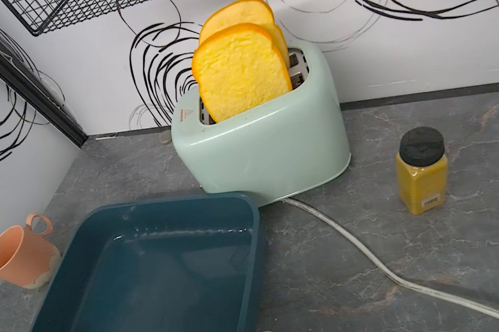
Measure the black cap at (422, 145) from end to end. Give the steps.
Actual size ≈ 4.2 cm
Edge pixels: (422, 126), (422, 166)
Size in the image = 166 - 126 = 40 px
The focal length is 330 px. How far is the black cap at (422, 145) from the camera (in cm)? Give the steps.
Distance from the camera = focal length × actual size / size in the image = 330 × 4.2 / 40 = 34.6 cm
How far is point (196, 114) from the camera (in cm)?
44.4
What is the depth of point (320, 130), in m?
0.42
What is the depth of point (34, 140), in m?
0.82
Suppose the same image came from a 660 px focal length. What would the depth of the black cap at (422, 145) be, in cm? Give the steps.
Distance from the camera = focal length × actual size / size in the image = 660 × 4.2 / 40 = 69.3 cm
